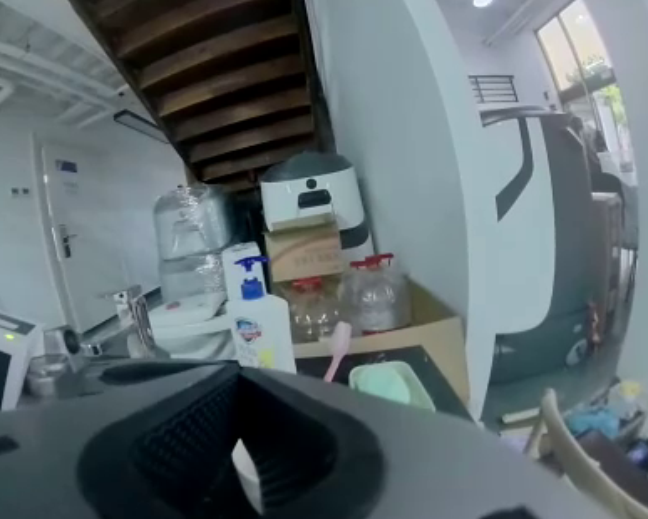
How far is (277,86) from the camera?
1.60 meters

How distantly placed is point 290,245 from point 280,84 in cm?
135.3

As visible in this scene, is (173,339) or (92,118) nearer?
(173,339)

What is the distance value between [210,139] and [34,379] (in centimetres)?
232.8

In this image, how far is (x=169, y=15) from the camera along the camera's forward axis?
93.9 centimetres

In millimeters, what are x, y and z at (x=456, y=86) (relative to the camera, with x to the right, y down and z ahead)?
(336, -397, 527)

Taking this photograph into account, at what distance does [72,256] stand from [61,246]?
0.535 ft

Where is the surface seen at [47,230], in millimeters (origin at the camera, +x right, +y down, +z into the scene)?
(-2395, -239, 1376)

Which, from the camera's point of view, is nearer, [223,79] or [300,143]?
[223,79]

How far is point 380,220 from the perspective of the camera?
1330 millimetres

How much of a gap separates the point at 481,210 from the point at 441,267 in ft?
0.73

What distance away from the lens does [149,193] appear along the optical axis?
2946 mm

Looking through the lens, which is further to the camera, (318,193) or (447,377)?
(318,193)

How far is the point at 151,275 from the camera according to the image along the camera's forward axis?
2865 mm

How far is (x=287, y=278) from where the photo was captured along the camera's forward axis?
1040 mm

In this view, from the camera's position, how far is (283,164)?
4.017ft

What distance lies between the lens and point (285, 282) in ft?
3.42
